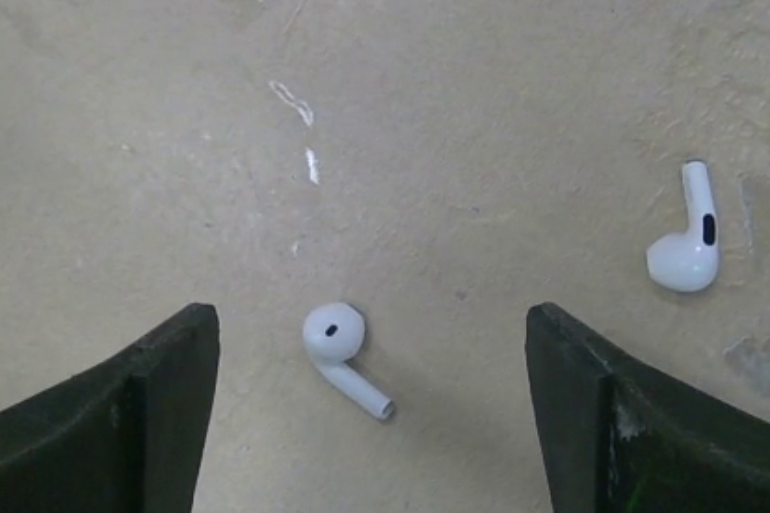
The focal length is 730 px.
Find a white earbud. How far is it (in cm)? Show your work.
Location: (333, 329)
Edge pixels: (324, 305), (358, 403)
Size in pixels = √((358 - 324)² + (403 - 305)²) = 104 px
Actual size ≈ 2.7 cm
Depth = focal length · actual size / size in pixels = 730 · 2.7 / 104 = 19.0 cm
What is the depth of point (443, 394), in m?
0.19
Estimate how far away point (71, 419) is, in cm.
8.7
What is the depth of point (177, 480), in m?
0.12
